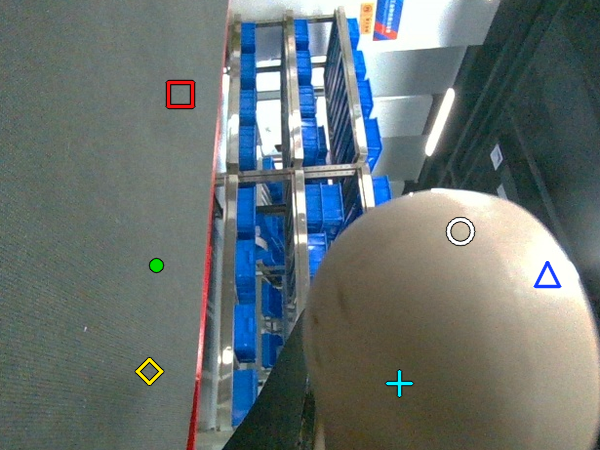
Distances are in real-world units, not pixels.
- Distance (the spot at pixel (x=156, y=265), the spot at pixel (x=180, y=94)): 297mm
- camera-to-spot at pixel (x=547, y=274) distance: 74mm
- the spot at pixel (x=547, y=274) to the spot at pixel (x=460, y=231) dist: 19mm
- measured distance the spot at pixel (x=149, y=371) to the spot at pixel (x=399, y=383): 428mm
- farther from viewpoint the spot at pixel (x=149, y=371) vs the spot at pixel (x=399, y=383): the spot at pixel (x=149, y=371)
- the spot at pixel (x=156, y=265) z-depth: 473mm
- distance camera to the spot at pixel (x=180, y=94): 621mm
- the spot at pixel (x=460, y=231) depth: 77mm
